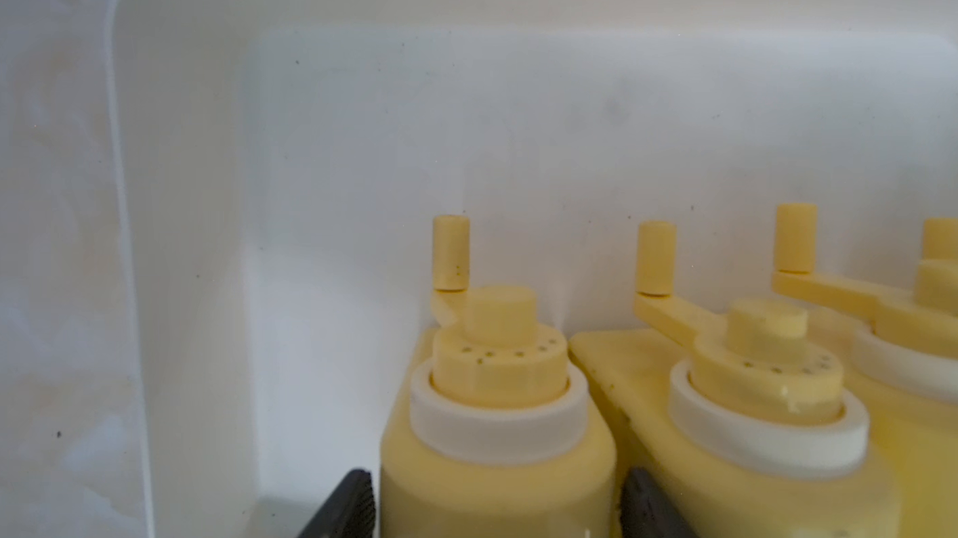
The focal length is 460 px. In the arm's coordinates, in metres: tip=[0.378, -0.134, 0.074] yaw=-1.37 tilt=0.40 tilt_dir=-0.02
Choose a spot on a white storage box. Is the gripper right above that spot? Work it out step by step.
White storage box: pixel (354, 81)
Going straight down, the gripper lands at: (500, 496)
Offset right in the picture: about -0.040 m
Offset up in the picture: about 0.094 m
Picture right, in the arm's axes = (cos(yaw), sin(yaw)) = (cos(-1.37), sin(-1.37)) = (0.199, -0.980)
Picture up, in the arm's axes = (-sin(yaw), cos(yaw)) = (0.980, 0.199)
Move = offset right * picture right + offset up * picture up = -0.040 * (0.199, -0.980) + 0.094 * (0.980, 0.199) = (0.084, 0.058) m
Goal = tip + move = (0.378, -0.134) + (0.084, 0.058) = (0.462, -0.076) m
Distance to move = sqrt(0.084^2 + 0.058^2) = 0.102 m
Lined up (within 0.02 m)? 0.102 >= 0.02, so no
